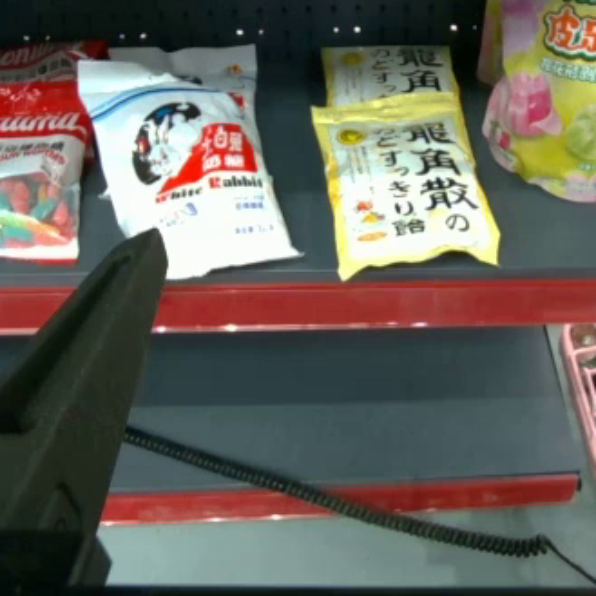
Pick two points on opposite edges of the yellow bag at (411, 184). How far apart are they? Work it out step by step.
Actual size ≈ 12.0 cm
Edges: (330, 198), (475, 174)
Size in pixels = √((475 - 330)² + (198 - 174)²) = 147 px
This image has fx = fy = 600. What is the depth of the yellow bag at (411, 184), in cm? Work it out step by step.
Depth = focal length · actual size / size in pixels = 600 · 12.0 / 147 = 49.0 cm
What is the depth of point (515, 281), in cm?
46.1
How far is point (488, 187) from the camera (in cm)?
51.1
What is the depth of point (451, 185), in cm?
47.5
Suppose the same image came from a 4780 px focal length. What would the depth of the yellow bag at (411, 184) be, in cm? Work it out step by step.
Depth = focal length · actual size / size in pixels = 4780 · 12.0 / 147 = 390.2 cm
